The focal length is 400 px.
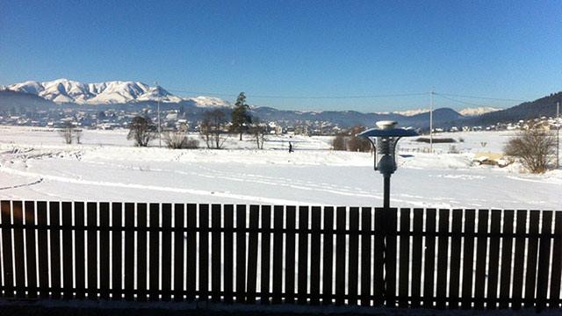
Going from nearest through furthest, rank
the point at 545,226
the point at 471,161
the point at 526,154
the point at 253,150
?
the point at 545,226 < the point at 526,154 < the point at 471,161 < the point at 253,150

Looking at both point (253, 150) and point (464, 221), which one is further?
point (253, 150)

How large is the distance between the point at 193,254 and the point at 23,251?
6.35 ft

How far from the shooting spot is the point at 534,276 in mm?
4328

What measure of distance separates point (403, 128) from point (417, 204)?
884 cm

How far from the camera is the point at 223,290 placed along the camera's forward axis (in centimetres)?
450

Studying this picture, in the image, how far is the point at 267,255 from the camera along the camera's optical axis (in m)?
4.43

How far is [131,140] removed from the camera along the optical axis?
68875 millimetres

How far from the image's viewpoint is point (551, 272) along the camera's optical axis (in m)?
4.39

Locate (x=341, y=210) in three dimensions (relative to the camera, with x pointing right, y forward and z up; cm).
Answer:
(64, 428, -56)

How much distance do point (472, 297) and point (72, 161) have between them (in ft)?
107

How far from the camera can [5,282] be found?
4598mm

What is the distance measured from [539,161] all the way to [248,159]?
78.2 ft

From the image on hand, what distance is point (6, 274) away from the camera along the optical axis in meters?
4.58

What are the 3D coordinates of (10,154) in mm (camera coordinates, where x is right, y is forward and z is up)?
(-24789, 36812, 281)

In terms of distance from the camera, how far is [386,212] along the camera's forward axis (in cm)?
429

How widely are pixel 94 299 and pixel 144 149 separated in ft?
142

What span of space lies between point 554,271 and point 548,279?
13cm

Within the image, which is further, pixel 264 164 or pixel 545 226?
pixel 264 164

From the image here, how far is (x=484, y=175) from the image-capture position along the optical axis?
25.1m

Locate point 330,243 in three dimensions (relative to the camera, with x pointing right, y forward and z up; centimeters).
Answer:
(53, 433, -92)

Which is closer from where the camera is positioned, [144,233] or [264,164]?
[144,233]

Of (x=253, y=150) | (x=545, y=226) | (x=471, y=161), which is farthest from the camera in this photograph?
(x=253, y=150)
